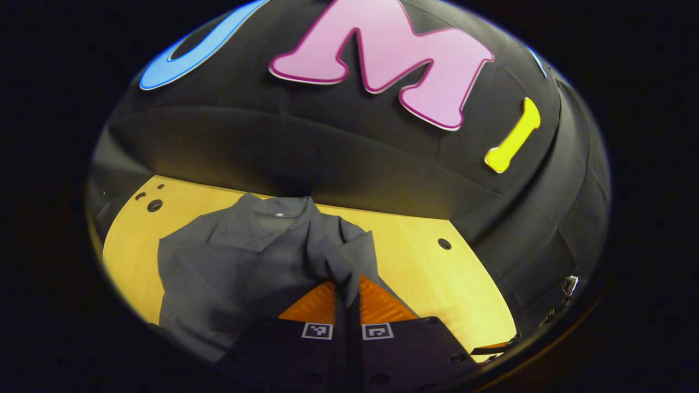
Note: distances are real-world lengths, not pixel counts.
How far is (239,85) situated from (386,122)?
256 millimetres

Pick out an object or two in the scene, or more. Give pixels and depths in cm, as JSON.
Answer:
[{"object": "table", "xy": [420, 262], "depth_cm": 36.1}]

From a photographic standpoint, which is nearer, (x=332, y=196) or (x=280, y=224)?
(x=280, y=224)

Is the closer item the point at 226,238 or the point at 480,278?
the point at 226,238

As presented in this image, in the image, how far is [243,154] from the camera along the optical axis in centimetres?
29.1

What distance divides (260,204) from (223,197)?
0.395ft

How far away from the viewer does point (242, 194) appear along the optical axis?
392mm

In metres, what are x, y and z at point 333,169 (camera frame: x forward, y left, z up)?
(0.346, 0.030, 0.072)

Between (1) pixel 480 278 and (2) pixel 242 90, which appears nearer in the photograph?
(2) pixel 242 90

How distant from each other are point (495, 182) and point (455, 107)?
286 millimetres

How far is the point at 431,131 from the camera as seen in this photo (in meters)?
0.266

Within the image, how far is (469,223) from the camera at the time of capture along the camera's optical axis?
0.519m

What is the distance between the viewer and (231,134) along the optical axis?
247mm

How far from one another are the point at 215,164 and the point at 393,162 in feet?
1.271

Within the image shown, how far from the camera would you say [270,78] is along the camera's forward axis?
0.178 meters

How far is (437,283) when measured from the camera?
310 millimetres

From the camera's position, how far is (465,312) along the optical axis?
0.234m

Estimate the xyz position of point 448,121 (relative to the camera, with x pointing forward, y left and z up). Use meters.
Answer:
(0.243, -0.177, 0.159)
